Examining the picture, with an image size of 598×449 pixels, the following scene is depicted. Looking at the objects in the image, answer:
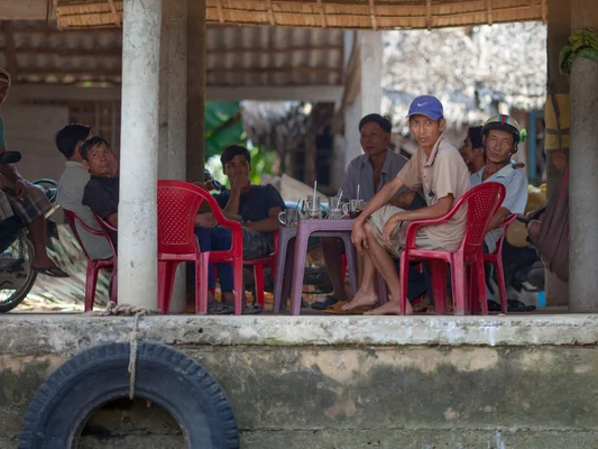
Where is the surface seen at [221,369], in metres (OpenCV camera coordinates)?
(-0.41, 0.76, 10.80)

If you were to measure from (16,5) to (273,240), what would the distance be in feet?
16.6

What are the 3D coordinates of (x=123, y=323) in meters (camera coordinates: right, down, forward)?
(-0.91, 0.52, 10.69)

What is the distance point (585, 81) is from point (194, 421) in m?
5.02

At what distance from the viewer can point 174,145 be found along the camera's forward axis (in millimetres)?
15019

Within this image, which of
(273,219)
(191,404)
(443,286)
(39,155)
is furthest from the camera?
(39,155)

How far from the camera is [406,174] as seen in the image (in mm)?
12605

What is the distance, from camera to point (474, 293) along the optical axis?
13.3 m

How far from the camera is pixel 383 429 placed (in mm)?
10869

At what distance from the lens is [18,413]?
10853 millimetres

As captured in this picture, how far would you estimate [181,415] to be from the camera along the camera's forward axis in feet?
33.9

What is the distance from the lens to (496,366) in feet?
35.5

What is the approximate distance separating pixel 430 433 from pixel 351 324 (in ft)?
2.39

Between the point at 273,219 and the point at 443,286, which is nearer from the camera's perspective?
the point at 443,286

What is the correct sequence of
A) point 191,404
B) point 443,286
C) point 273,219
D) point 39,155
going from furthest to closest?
point 39,155
point 273,219
point 443,286
point 191,404

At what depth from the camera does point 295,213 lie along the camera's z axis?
43.3ft

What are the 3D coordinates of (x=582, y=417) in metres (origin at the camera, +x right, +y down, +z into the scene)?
(1.50, 1.02, 10.92)

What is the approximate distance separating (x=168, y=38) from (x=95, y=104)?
39.4 ft

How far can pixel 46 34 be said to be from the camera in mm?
26126

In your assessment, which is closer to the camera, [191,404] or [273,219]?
[191,404]

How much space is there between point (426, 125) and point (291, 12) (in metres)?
6.00

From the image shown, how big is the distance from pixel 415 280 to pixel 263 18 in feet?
14.7

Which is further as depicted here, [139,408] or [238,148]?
[238,148]
